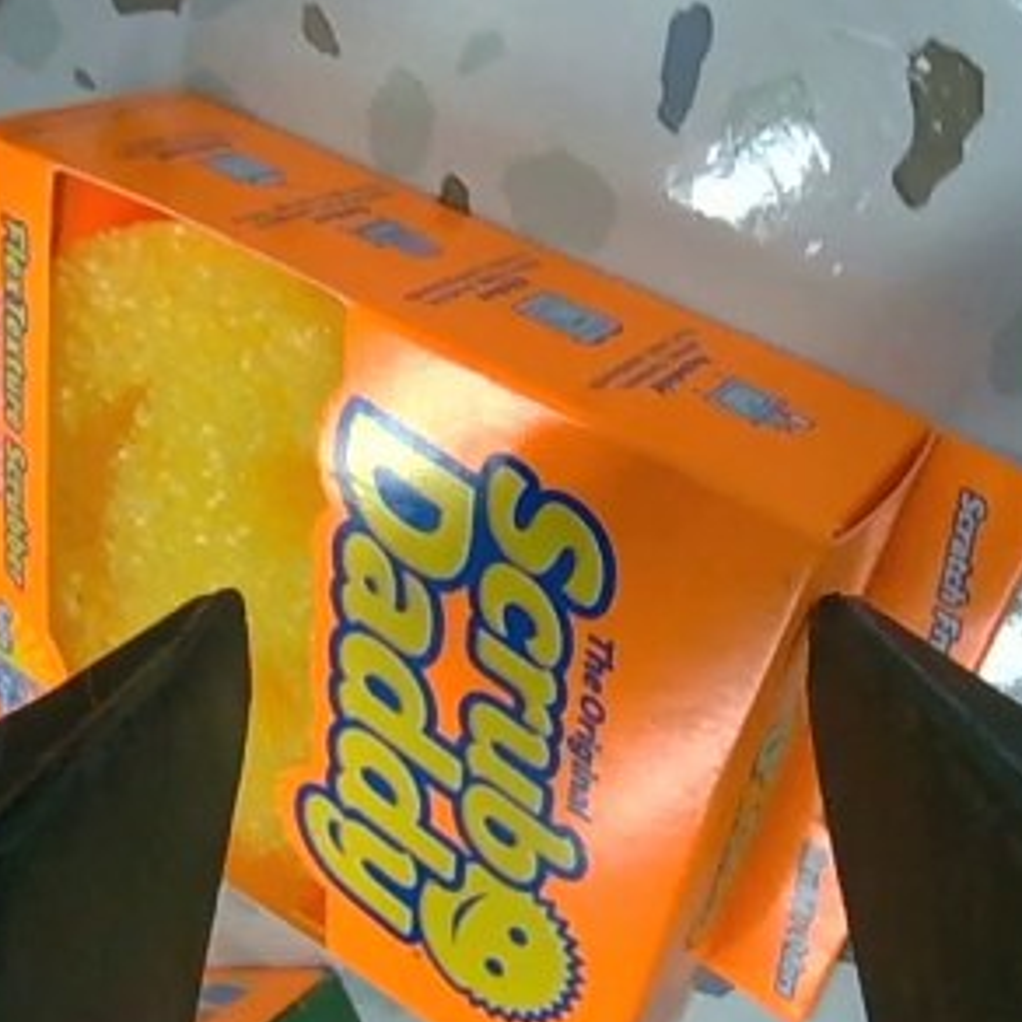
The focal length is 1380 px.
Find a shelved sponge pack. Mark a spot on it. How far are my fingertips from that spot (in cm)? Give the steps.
Where the fingertips would meet: pixel (525, 632), depth ≈ 14.9 cm
Shelved sponge pack: pixel (530, 516), depth ≈ 16.1 cm
Ahead = object depth − fingertip depth = 16.1 − 14.9 = 1.2 cm
Right of the fingertips ≈ 0.0 cm
Down from the fingertips ≈ -1.2 cm
Distance = √(ahead² + right² + down²) = √(1.2² + 0.0² + (-1.2)²) = 1.7 cm
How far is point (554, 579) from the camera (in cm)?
16.2
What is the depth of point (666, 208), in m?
0.186
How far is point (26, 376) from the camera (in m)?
0.198
